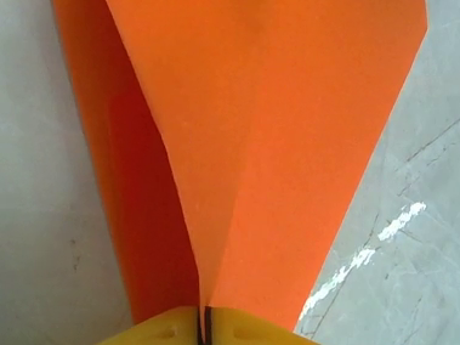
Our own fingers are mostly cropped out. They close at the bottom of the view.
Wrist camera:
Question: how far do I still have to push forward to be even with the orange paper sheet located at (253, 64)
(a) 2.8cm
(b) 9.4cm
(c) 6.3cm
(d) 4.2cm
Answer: a

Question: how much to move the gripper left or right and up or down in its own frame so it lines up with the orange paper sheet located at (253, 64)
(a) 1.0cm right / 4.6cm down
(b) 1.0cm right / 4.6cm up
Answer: b

